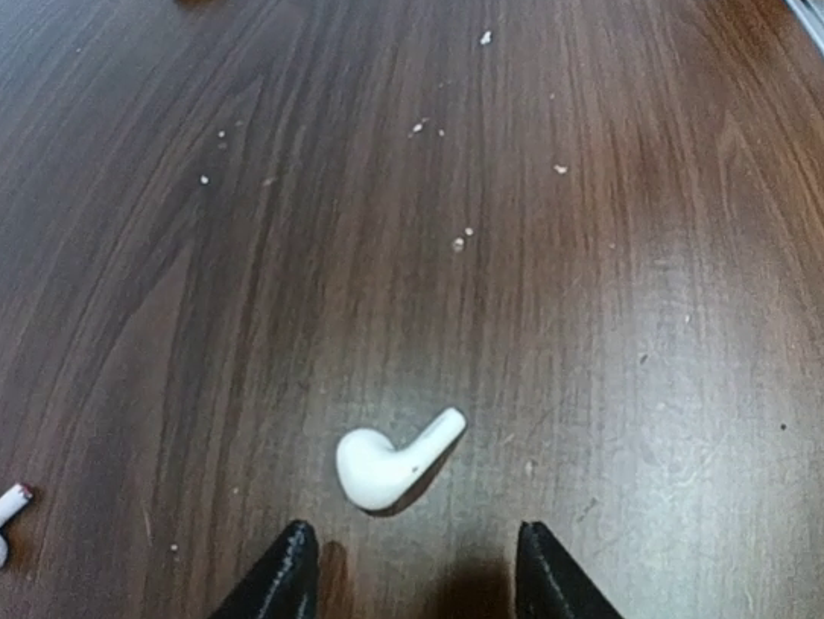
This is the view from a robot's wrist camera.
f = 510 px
[INFO] the white earbud @ (x=376, y=472) in-plane gripper correction: Left: 0.9 cm, then up: 0.3 cm
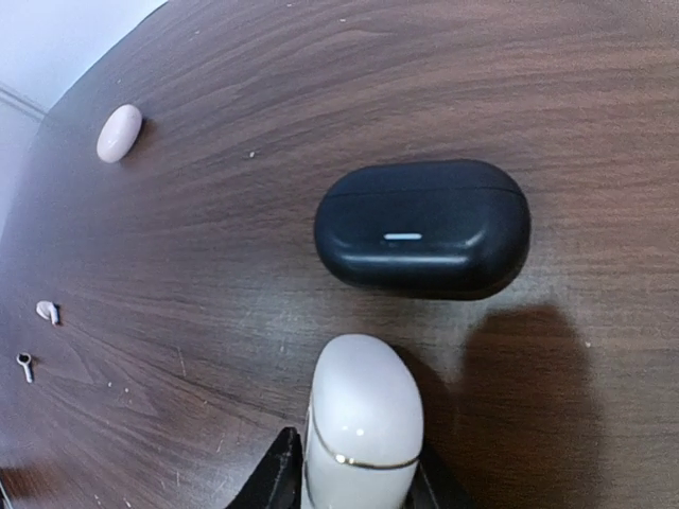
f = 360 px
[INFO] the black case @ (x=439, y=228) in-plane gripper correction: Right: 2.3 cm, then up: 5.6 cm
